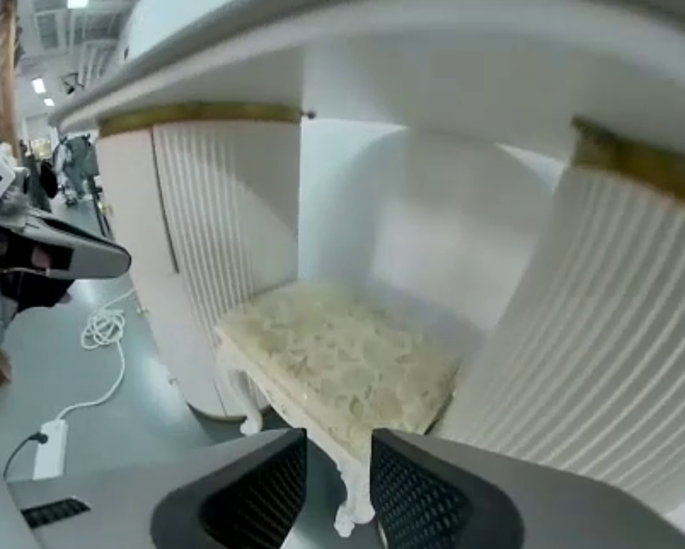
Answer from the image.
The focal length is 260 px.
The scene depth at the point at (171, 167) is 34.3 cm.
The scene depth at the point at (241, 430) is 61.0 cm.
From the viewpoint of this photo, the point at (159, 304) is 44.8 cm away.
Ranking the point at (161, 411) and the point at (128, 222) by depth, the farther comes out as the point at (161, 411).
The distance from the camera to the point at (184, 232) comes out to 39.6 cm.
